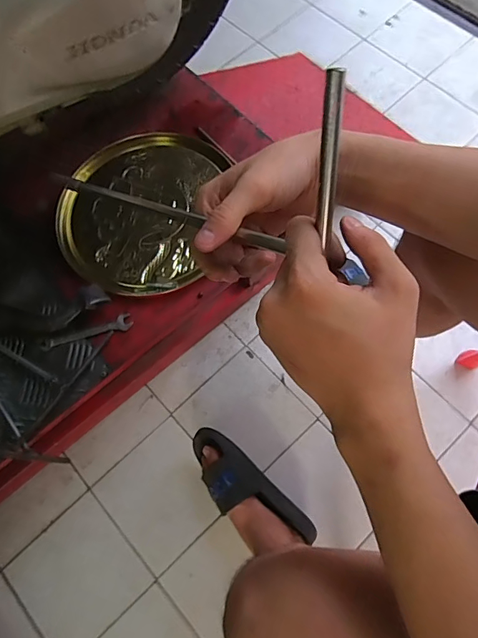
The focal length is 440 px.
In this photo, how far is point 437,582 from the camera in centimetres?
21.6

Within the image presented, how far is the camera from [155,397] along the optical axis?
0.867 meters

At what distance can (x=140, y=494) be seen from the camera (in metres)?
0.803

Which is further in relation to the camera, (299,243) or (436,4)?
(436,4)

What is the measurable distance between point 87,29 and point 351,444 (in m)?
0.389

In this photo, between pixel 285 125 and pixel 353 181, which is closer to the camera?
pixel 353 181

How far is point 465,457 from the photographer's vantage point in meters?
0.765

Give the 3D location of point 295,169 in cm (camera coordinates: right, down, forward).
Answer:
(4.0, -10.5, 30.7)

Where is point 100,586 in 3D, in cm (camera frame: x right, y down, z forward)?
(-24.1, 46.6, 76.0)

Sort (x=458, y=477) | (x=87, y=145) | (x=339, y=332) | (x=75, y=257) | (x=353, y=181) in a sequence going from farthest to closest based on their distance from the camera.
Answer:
1. (x=458, y=477)
2. (x=87, y=145)
3. (x=75, y=257)
4. (x=353, y=181)
5. (x=339, y=332)

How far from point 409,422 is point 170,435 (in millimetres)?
666

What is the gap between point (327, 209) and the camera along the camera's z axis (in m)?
0.246

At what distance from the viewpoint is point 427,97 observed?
3.407ft

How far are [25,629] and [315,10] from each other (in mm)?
1568

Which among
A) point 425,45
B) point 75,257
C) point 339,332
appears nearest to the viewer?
point 339,332

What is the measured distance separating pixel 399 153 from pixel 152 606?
791 mm

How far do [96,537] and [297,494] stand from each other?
371 millimetres

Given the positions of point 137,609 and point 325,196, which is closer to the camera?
point 325,196

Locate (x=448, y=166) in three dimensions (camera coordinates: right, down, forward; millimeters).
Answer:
(147, -107, 306)

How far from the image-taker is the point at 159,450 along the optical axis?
2.728ft

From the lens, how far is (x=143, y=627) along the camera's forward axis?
0.737m

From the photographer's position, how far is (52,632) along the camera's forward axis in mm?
751

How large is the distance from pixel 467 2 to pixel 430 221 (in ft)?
4.278
